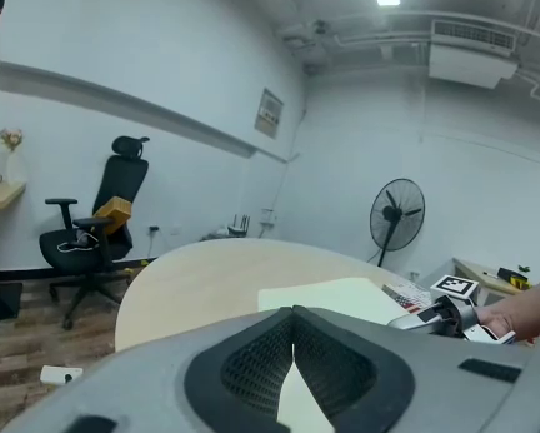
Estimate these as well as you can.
How much farther off is the spot at pixel (285, 212) than the spot at pixel (224, 175)? (Unit: m)

0.69 m.

Which is at less depth: the spot at pixel (263, 143) or the spot at pixel (330, 255)?

The spot at pixel (330, 255).

I'd like the distance from the camera to the spot at pixel (329, 175). (Unit: m)

2.55 m.

Report the depth value at the spot at pixel (259, 78). (Unit: m)

2.01 m.

From this vantage point, how far off is the spot at pixel (323, 155)? (Unit: m)

2.61 m.

